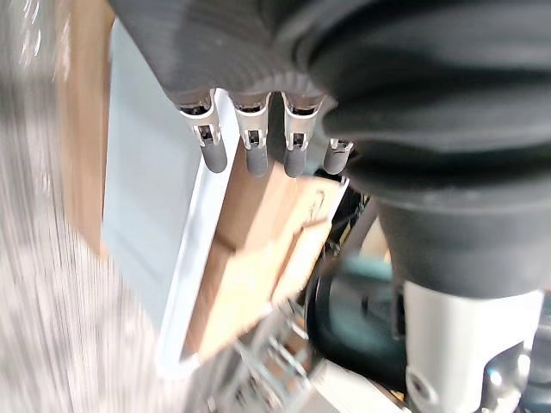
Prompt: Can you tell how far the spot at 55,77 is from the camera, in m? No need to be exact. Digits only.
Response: 0.49

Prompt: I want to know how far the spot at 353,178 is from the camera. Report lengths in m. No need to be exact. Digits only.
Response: 0.06

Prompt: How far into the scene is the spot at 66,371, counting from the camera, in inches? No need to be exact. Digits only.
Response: 38

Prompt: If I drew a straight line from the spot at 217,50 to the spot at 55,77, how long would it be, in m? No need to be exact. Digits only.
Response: 0.63

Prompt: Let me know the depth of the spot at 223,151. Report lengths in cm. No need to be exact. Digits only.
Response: 16

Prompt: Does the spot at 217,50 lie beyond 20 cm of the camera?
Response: No.

